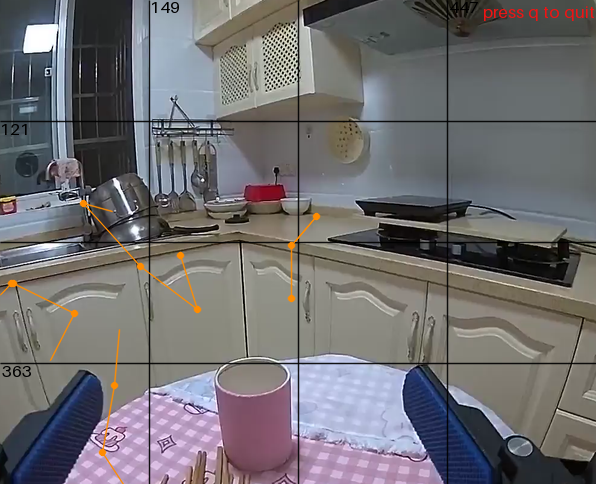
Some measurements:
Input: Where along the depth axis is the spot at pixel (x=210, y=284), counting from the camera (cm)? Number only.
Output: 140
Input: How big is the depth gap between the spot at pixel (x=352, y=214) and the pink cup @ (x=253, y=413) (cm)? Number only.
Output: 142
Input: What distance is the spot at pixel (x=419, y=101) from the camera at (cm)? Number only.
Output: 140
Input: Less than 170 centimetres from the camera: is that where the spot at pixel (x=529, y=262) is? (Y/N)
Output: Y
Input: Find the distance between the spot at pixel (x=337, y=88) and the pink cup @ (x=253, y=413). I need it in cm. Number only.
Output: 141
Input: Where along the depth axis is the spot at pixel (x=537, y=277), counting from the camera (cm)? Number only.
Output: 74
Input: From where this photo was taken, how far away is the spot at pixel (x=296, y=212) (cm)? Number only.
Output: 191
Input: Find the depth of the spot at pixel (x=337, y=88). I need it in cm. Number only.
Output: 148
